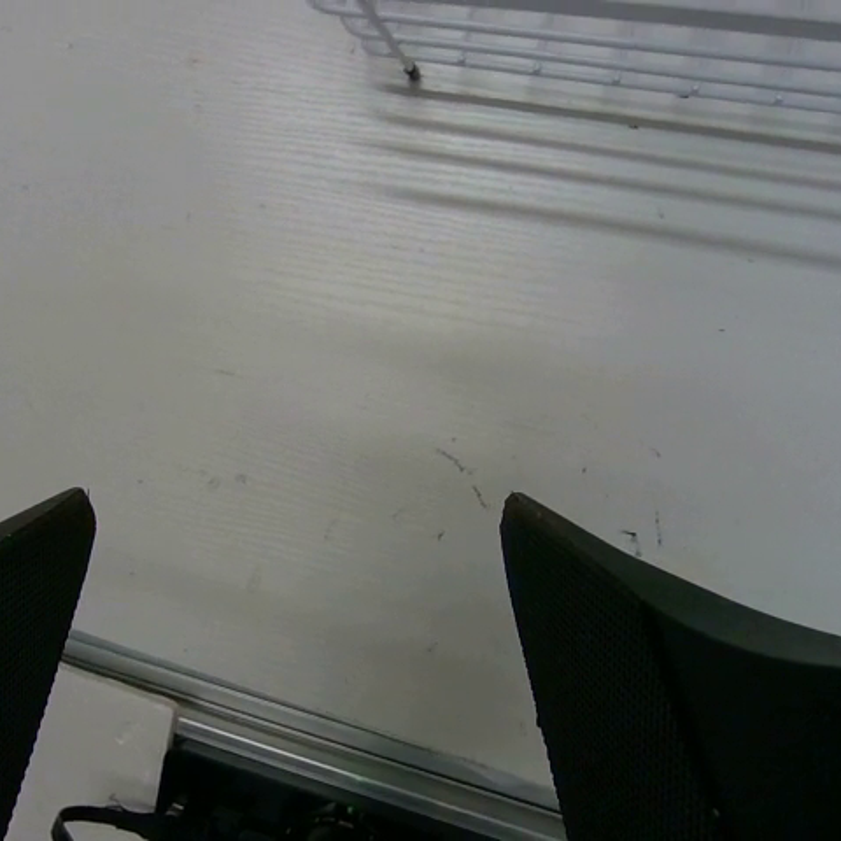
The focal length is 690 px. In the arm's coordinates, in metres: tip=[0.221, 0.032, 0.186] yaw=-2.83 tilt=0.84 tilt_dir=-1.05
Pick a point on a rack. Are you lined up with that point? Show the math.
Rack: pixel (775, 53)
Going straight down, the gripper lands at: (398, 440)
Error right in the image ≈ 0.150 m
Error up in the image ≈ 0.161 m
Image right, in the arm's axes = (cos(yaw), sin(yaw)) = (cos(-2.83), sin(-2.83)) = (-0.952, -0.307)
Image up, in the arm's axes = (-sin(yaw), cos(yaw)) = (0.307, -0.952)
Move = error right × image right + error up × image up = 0.150 × (-0.952, -0.307) + 0.161 × (0.307, -0.952) = (-0.093, -0.199) m
Goal = tip + move = (0.221, 0.032) + (-0.093, -0.199) = (0.128, -0.167) m
Length of the move = √((-0.093)² + (-0.199)²) = 0.220 m
Lined up (within 0.02 m)? 0.220 ≥ 0.02, so no
